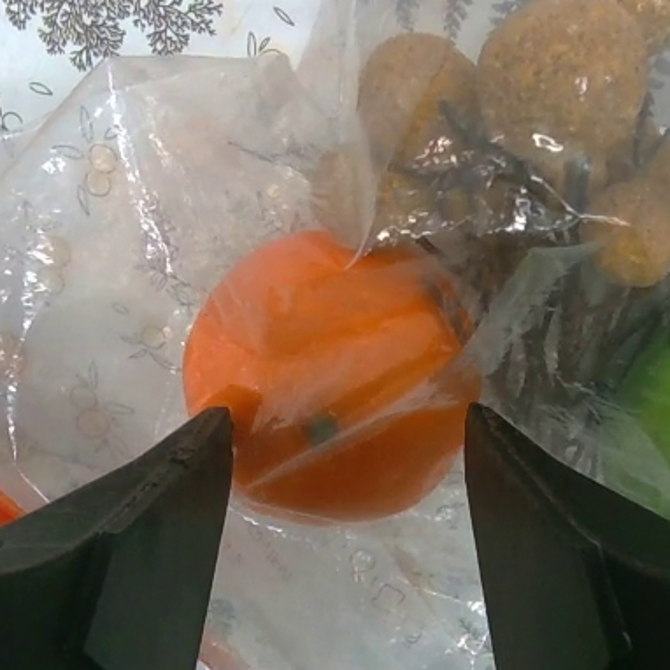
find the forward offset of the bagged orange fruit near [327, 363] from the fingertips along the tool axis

0.010 m forward.

